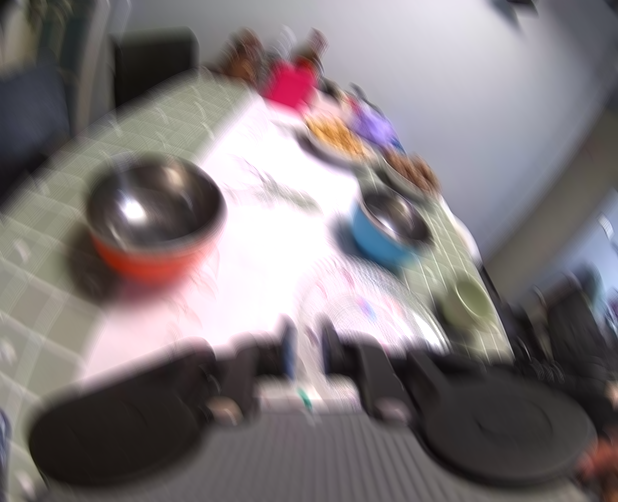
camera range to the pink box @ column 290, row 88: 714 millimetres
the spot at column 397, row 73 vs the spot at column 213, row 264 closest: the spot at column 213, row 264
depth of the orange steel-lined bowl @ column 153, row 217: 252 millimetres
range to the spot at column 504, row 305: 2172 millimetres
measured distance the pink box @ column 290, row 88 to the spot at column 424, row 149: 667 millimetres
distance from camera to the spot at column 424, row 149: 1100 millimetres
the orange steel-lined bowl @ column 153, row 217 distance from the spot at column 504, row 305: 2763 millimetres
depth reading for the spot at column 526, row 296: 2061 millimetres
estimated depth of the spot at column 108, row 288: 210 millimetres
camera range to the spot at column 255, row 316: 266 millimetres
